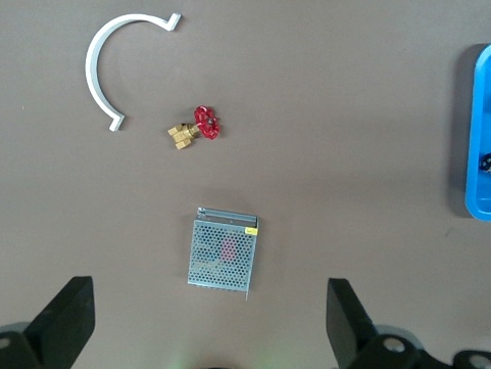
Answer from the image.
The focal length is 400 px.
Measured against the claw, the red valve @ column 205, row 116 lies left.
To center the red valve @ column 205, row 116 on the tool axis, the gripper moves 3.3 cm left and 7.6 cm up.
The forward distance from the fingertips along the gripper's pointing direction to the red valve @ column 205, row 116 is 42.0 cm.
